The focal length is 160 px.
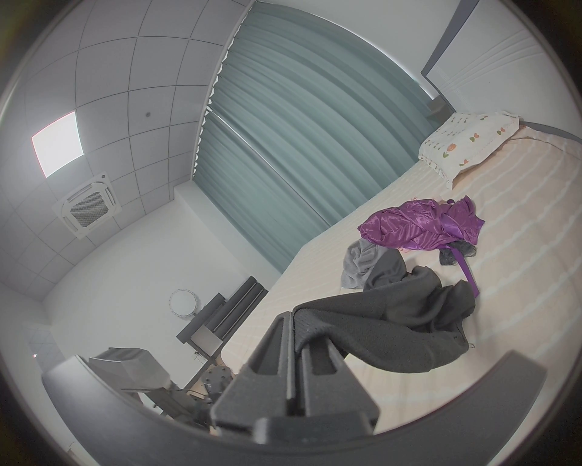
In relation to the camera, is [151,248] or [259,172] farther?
[151,248]

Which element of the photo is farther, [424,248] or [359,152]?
[359,152]

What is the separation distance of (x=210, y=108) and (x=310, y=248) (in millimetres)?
2455

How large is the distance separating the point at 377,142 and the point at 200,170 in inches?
117.20

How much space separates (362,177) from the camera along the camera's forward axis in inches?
57.21

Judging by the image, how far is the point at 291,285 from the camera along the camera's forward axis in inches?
42.65

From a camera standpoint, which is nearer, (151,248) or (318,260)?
(318,260)

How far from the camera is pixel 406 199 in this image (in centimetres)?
69.9

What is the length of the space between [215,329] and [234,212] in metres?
2.03

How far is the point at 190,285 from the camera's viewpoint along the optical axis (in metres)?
2.46

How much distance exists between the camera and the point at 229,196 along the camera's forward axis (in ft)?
8.66

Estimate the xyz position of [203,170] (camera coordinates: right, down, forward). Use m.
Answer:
(-1.664, -1.203, 2.637)

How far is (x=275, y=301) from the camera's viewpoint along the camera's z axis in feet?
3.50

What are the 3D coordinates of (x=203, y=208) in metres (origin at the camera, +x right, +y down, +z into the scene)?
(-1.730, -0.497, 2.863)

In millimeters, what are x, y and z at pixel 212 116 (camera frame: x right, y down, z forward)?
(-1174, -1746, 1869)

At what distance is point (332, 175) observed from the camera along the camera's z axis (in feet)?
5.25

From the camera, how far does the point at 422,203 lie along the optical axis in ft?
1.30

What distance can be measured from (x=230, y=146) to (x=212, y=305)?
2.47 metres

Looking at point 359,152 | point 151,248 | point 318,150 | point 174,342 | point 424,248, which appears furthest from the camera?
point 151,248

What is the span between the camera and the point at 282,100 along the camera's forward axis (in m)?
1.36

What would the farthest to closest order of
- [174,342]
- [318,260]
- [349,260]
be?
1. [174,342]
2. [318,260]
3. [349,260]

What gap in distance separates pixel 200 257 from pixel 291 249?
69.35 inches

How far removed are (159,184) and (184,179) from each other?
0.60 metres
